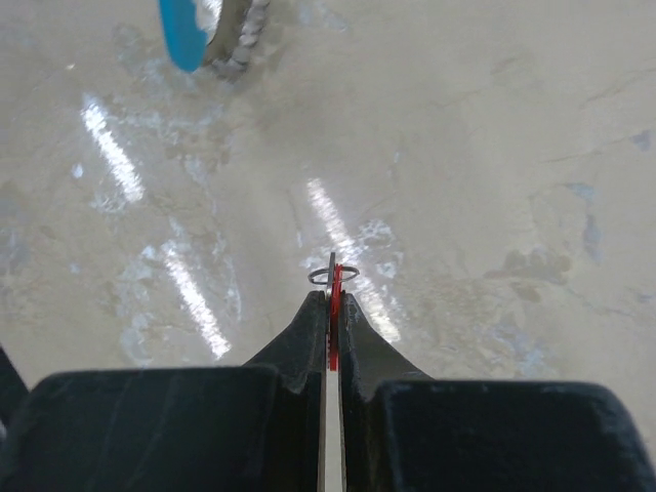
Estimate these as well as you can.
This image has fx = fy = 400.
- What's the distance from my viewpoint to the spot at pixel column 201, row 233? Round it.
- about 30 centimetres
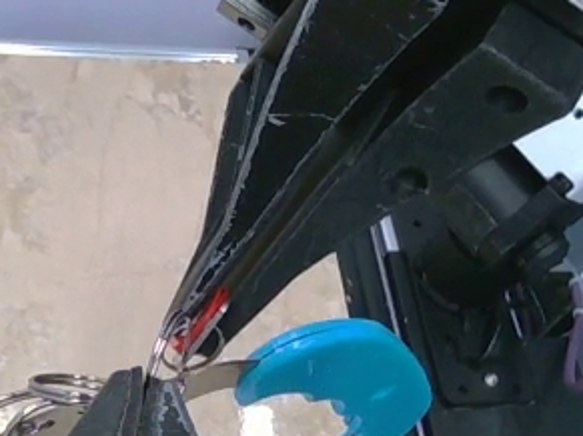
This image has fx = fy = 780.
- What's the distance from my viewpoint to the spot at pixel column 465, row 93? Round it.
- about 16 centimetres
